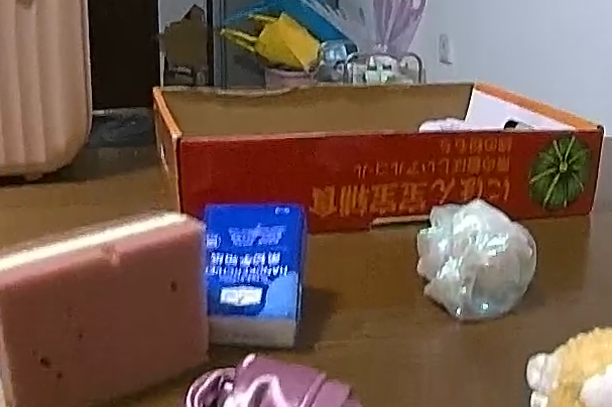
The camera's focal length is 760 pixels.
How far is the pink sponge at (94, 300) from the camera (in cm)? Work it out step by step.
Actual span ≈ 7.6 cm
Edges: (76, 232), (121, 399)
Span in pixels = √((121 - 76)² + (399 - 232)²) = 173 px
Distance = focal length · actual span / span in pixels = 760 · 7.6 / 173 = 33.4 cm
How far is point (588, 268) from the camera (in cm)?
45.7
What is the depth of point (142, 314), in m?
0.321
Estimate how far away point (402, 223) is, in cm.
53.3
